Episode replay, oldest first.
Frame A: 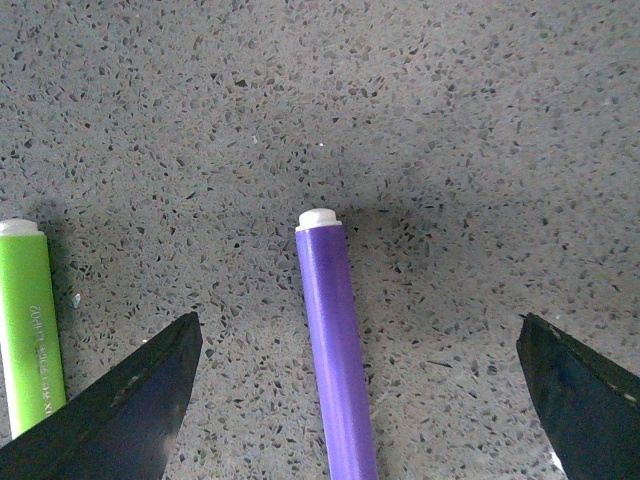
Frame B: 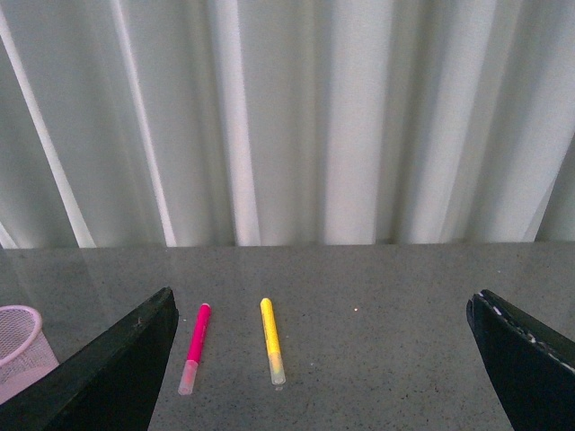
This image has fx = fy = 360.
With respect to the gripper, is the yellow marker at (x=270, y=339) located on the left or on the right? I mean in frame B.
left

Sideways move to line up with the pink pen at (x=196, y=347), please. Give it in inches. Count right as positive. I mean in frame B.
-4.8

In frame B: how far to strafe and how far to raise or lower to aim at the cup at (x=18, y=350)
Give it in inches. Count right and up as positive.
-10.0, -7.7

